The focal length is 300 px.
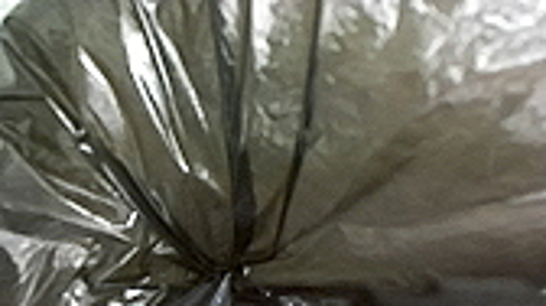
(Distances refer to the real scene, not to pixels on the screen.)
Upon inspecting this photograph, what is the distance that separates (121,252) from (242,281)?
5.3 centimetres

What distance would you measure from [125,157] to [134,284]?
5.5 cm

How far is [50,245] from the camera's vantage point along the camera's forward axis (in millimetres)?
127

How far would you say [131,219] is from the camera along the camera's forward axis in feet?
0.410

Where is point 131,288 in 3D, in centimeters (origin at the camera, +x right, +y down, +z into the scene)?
(-6.1, 5.8, 12.8)

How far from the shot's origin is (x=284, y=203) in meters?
0.123

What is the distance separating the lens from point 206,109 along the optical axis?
12.3cm

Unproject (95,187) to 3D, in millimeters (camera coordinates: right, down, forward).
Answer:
(-75, 14, 125)

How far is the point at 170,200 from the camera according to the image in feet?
0.406

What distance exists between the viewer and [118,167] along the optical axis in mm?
124

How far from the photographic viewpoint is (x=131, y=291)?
128 mm

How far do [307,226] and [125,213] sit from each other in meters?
0.077

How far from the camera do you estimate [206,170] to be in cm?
12.2

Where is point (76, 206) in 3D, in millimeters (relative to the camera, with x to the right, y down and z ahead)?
(-83, 23, 125)

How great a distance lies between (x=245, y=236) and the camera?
0.126m

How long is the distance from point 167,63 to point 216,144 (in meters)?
0.039
